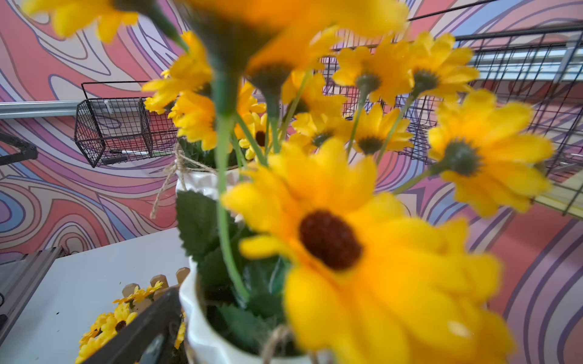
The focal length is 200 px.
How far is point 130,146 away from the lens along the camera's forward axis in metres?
0.564

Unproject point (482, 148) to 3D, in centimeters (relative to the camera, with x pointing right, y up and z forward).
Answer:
(9.9, 1.5, 10.0)

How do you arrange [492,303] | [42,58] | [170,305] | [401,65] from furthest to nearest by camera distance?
[42,58]
[492,303]
[401,65]
[170,305]

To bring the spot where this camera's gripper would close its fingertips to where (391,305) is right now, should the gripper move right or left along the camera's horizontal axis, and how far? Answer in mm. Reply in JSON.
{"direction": "right", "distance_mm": 23}

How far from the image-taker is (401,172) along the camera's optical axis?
1.333ft

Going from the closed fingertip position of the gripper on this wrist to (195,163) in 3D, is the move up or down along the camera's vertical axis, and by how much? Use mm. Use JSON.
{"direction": "up", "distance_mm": 65}

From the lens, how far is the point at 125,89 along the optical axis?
53.7 cm

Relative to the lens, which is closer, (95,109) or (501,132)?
(501,132)

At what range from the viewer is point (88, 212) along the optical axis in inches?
23.93

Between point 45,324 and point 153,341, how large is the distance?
23.35 inches

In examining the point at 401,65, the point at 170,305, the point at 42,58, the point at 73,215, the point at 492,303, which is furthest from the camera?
the point at 73,215

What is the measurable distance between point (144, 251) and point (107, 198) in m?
0.191

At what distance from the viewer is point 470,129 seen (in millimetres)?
104

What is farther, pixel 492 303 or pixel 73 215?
pixel 73 215

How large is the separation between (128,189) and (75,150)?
15.5 cm

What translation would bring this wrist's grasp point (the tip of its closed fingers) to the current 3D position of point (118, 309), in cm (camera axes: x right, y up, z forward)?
(-19.7, -9.3, 15.1)

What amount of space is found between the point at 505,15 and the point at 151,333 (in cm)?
44.8

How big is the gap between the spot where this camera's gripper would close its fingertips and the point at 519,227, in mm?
363

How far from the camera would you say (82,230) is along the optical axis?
614mm

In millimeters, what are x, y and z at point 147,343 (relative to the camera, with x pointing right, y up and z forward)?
(-48, -54, 72)

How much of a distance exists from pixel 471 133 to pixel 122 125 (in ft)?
2.287

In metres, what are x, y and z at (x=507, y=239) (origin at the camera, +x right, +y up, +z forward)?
(0.315, -0.075, 0.283)

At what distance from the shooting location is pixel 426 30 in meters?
0.330

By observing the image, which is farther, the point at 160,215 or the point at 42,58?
the point at 160,215

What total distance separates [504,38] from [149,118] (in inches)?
28.20

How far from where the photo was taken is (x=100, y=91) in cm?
51.6

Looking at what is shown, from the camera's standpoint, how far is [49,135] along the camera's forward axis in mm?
512
